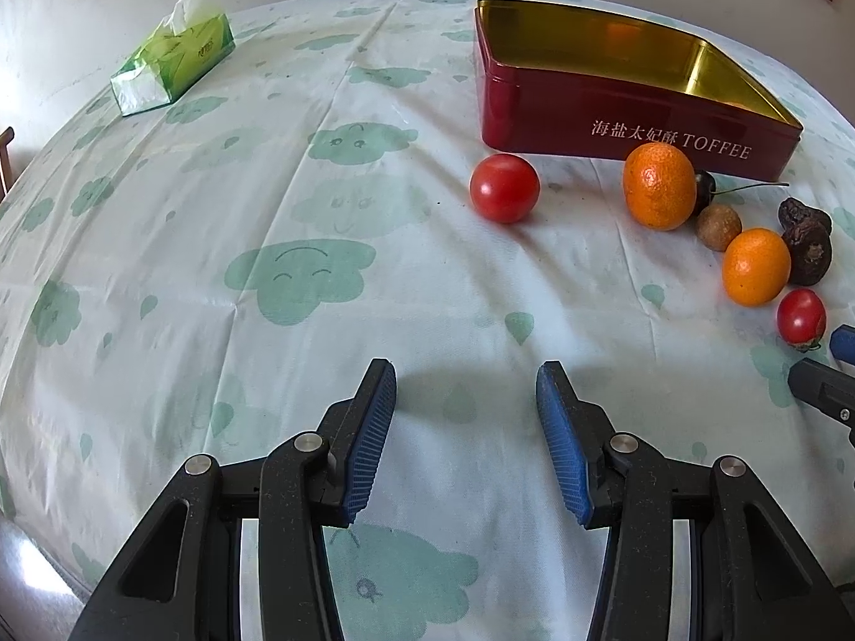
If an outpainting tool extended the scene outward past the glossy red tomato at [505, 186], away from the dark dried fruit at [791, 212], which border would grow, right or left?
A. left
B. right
A. left
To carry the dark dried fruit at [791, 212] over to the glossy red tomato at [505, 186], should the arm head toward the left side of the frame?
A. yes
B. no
A. yes
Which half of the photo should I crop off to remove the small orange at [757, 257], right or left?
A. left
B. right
B. right
